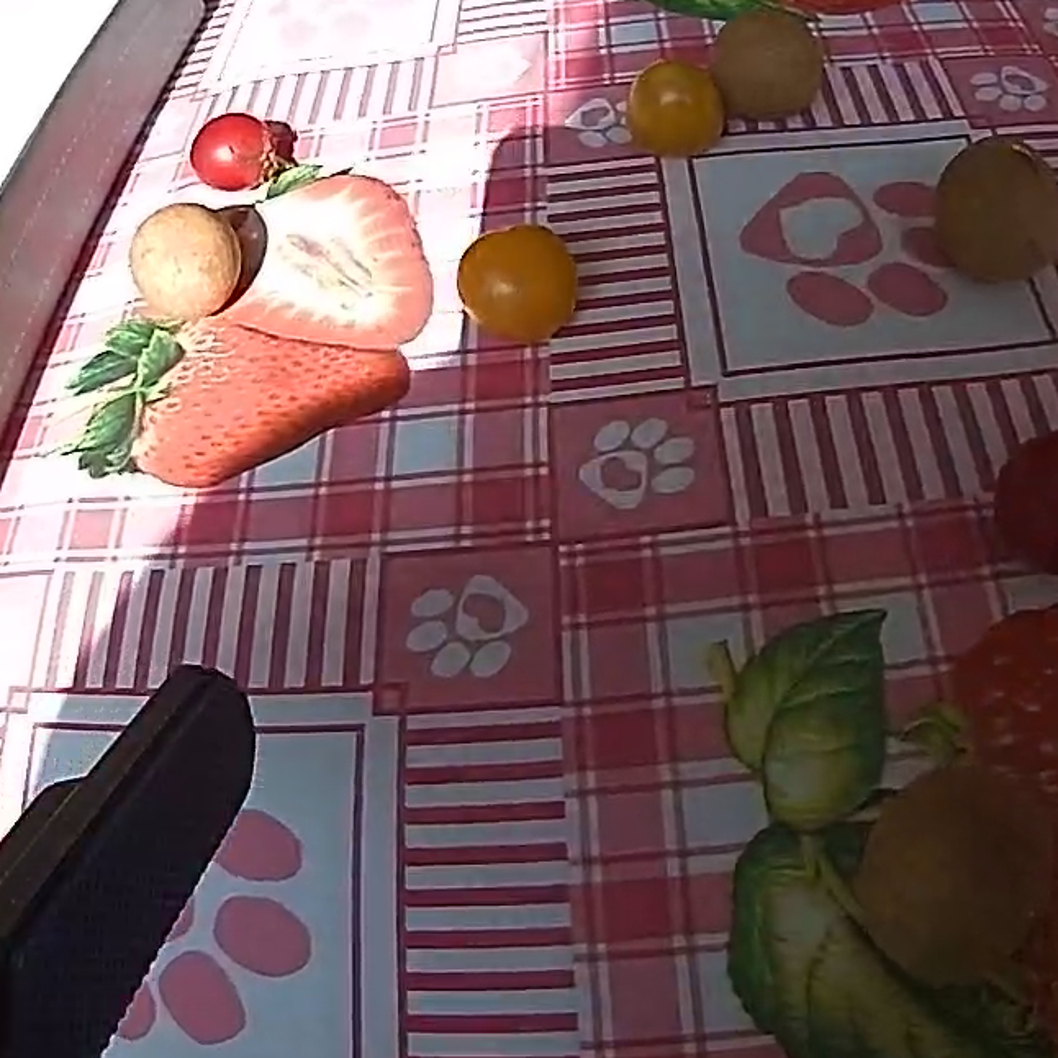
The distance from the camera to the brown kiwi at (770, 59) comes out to 21 cm.
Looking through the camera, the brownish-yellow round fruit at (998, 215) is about 18 cm away.
